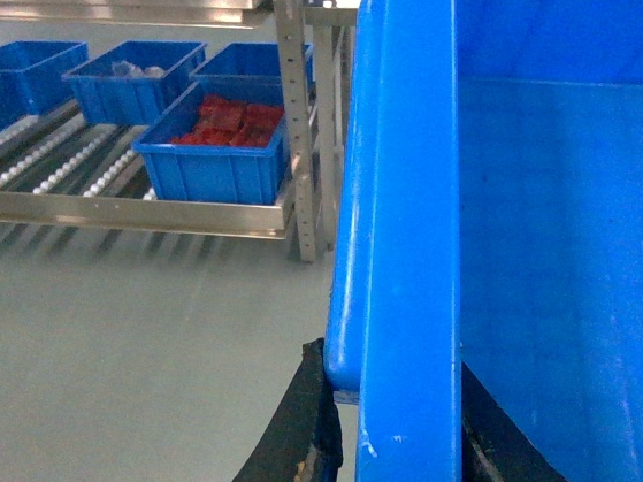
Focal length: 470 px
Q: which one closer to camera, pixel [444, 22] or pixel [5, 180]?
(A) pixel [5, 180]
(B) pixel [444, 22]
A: B
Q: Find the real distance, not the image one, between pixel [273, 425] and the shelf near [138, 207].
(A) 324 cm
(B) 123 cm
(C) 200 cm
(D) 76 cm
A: B
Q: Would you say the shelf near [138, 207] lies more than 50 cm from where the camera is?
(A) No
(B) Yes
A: B
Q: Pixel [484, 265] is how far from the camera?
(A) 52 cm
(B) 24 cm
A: B
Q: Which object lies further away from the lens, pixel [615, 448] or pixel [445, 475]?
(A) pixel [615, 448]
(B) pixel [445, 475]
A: A
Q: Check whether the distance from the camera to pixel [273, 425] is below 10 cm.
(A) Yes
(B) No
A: A
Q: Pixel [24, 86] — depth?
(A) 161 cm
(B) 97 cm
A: A
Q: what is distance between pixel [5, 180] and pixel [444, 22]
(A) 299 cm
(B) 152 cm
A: B
